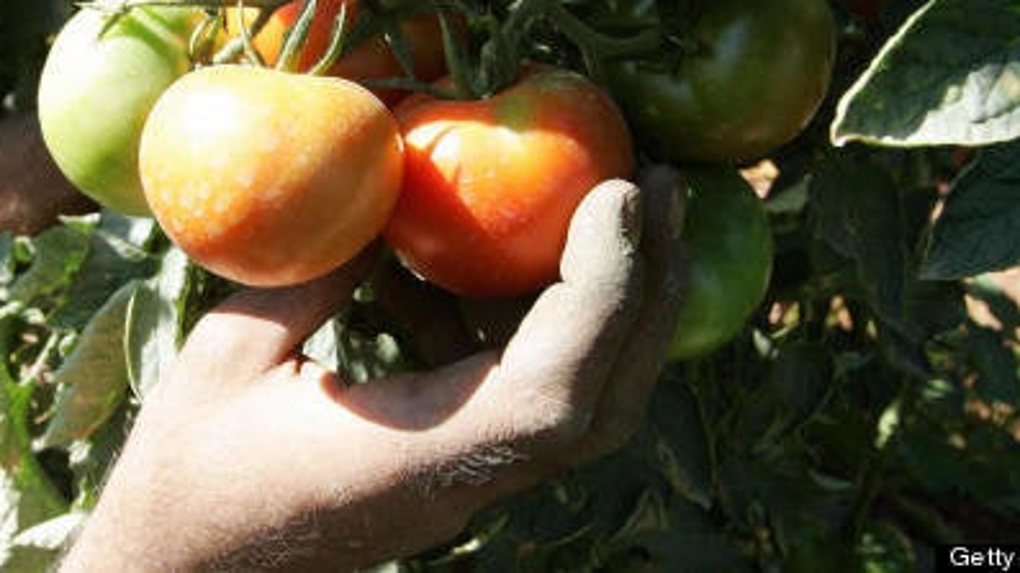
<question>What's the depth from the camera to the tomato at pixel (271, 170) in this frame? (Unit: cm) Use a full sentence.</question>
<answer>The estimated depth of the tomato at pixel (271, 170) from the camera is 51.2 cm.</answer>
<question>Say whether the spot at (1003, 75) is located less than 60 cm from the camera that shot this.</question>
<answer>Yep.</answer>
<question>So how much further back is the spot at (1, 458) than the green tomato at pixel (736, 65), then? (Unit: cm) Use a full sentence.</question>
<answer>Along the optical axis, the spot at (1, 458) is offset behind the green tomato at pixel (736, 65) by 11.4 cm.</answer>
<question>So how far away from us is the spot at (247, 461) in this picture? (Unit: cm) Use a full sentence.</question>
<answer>The range from the camera to the spot at (247, 461) is 57.7 cm.</answer>
